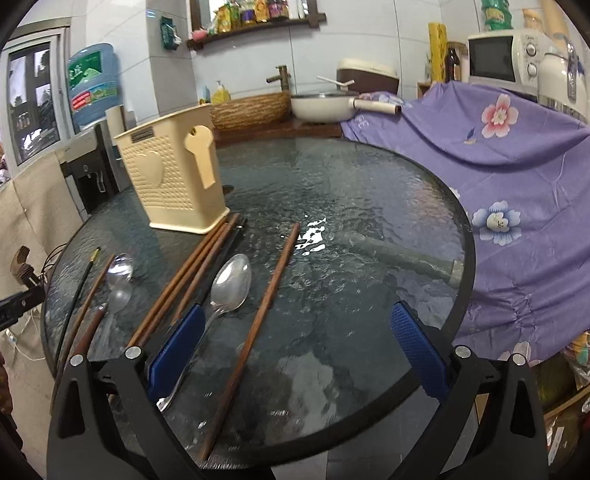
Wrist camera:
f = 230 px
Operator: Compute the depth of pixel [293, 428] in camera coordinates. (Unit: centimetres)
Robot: 10.6 cm
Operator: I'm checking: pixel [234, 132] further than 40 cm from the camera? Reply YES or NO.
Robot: YES
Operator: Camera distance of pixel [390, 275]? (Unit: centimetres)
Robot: 19.9 cm
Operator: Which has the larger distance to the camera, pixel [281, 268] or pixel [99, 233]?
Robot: pixel [99, 233]
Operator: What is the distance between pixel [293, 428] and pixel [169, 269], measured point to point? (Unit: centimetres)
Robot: 20.9 cm
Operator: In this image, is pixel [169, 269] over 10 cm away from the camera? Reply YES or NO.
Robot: YES
